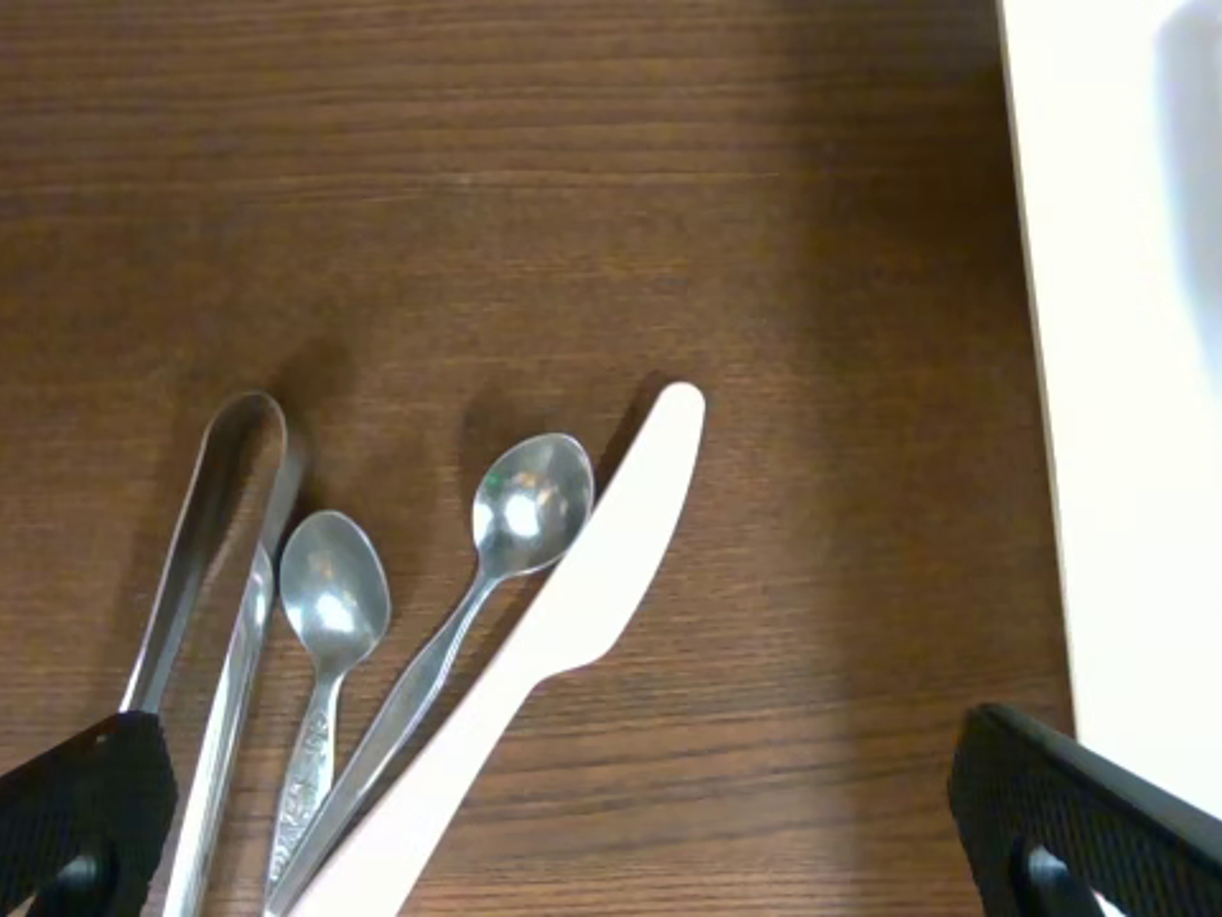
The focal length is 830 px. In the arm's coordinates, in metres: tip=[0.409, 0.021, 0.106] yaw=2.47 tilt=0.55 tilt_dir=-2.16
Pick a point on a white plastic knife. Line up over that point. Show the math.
White plastic knife: at (579, 599)
Spot straight below the gripper: (583, 638)
Gap right in the image ≈ -0.002 m
Gap up in the image ≈ 0.010 m
Image right, in the arm's axes = (cos(yaw), sin(yaw)) = (cos(2.47), sin(2.47)) = (-0.783, 0.622)
Image up, in the arm's axes = (-sin(yaw), cos(yaw)) = (-0.622, -0.783)
Move = gap right * image right + gap up * image up = -0.002 * (-0.783, 0.622) + 0.010 * (-0.622, -0.783) = (-0.005, -0.009) m
Goal = tip + move = (0.409, 0.021) + (-0.005, -0.009) = (0.404, 0.012) m
Length of the move = sqrt((-0.005)^2 + (-0.009)^2) = 0.010 m
Lined up before the move (within 0.02 m)? 0.010 < 0.02, so yes
